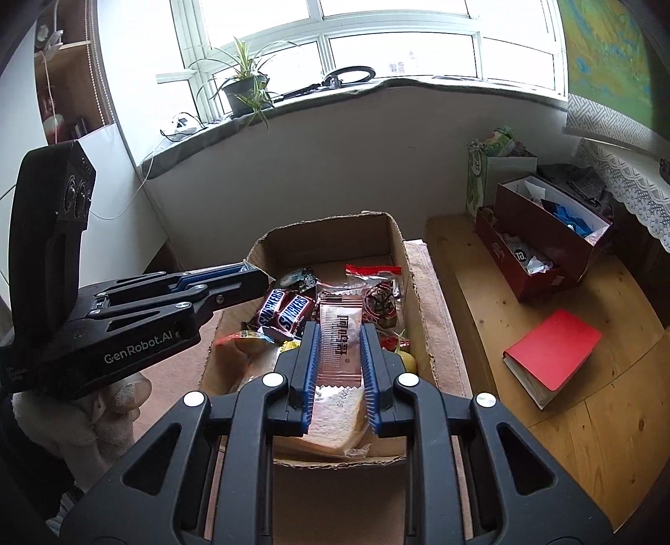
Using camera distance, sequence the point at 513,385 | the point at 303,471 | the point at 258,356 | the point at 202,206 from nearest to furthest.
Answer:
the point at 303,471 → the point at 258,356 → the point at 513,385 → the point at 202,206

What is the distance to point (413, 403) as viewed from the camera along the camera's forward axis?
7.0cm

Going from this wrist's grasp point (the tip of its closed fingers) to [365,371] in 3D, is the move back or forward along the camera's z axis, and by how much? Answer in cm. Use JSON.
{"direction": "back", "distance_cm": 3.5}

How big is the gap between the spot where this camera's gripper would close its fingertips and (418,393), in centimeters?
6.3

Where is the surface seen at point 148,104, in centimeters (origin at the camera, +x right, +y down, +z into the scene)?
(-76.3, -65.3, 68.5)

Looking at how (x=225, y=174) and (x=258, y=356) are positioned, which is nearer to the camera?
(x=258, y=356)

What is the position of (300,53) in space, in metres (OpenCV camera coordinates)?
(-0.196, -1.139, 1.035)

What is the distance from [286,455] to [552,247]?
640 mm

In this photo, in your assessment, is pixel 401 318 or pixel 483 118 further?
pixel 483 118

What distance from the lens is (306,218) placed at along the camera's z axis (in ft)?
2.697

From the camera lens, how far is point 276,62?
1065 mm

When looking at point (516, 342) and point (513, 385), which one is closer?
point (513, 385)

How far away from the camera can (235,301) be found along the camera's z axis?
0.470 feet

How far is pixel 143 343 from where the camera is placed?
2.97 inches

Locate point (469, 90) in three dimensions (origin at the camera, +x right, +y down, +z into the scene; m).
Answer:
(0.379, -0.495, 0.538)

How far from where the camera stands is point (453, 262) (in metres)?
0.649

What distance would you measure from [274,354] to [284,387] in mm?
147

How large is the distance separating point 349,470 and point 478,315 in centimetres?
47.1

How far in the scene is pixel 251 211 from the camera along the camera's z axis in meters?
0.803

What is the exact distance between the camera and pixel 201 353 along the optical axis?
27.1 cm

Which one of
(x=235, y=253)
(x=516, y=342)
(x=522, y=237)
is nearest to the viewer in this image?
(x=516, y=342)

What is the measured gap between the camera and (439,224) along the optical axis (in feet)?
2.602

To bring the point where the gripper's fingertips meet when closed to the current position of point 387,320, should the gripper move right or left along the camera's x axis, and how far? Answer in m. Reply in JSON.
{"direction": "right", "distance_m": 0.044}

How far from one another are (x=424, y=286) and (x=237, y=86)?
0.739 m

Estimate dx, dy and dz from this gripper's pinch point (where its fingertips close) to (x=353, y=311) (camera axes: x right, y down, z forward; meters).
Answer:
(0.008, -0.012, 0.006)

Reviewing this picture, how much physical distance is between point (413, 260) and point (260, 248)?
0.632 feet

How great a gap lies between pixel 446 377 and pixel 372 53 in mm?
1503
